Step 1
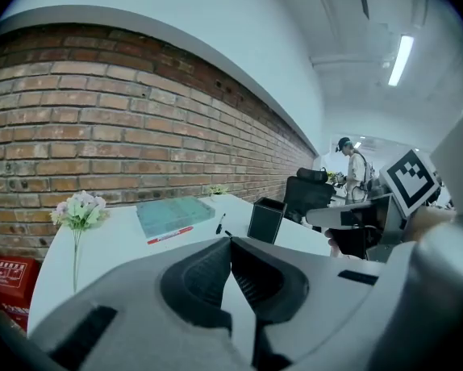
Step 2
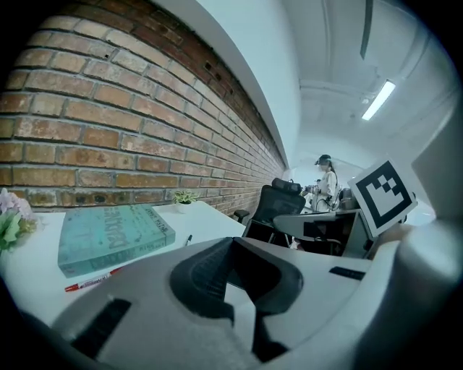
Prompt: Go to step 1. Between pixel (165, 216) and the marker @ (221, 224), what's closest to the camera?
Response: Pixel (165, 216)

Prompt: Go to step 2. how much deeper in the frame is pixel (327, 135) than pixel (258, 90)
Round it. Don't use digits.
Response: One hundred ninety-nine centimetres

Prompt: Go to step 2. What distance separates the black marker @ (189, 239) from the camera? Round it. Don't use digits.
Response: Twenty-six centimetres

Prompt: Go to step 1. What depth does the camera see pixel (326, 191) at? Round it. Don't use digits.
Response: One hundred eight centimetres

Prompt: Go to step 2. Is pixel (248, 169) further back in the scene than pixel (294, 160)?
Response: No

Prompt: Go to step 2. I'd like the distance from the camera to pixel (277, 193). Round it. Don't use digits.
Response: One hundred twenty-one centimetres

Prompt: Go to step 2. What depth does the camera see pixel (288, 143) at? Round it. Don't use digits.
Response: One hundred sixty centimetres

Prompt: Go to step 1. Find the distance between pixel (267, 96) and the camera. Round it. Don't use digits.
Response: Sixty-seven centimetres

